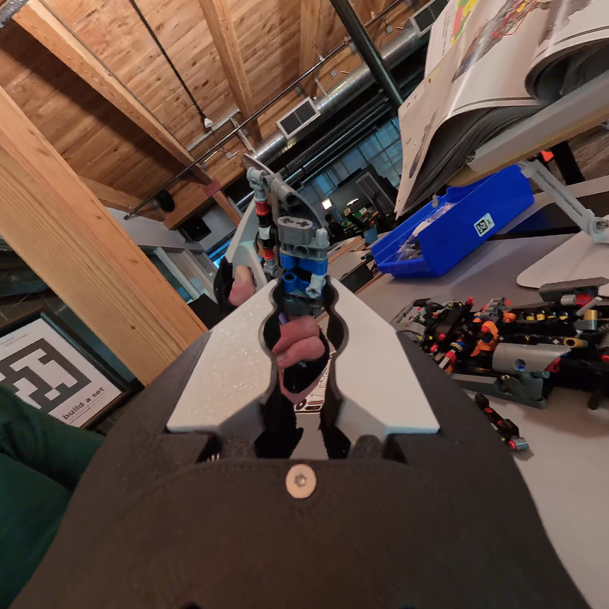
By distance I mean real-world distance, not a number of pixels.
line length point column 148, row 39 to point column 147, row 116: 64 cm
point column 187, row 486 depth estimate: 5 cm
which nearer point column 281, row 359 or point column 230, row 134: Point column 281, row 359
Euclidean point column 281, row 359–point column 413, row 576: 18 cm
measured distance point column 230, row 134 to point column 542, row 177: 437 cm
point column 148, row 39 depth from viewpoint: 247 cm
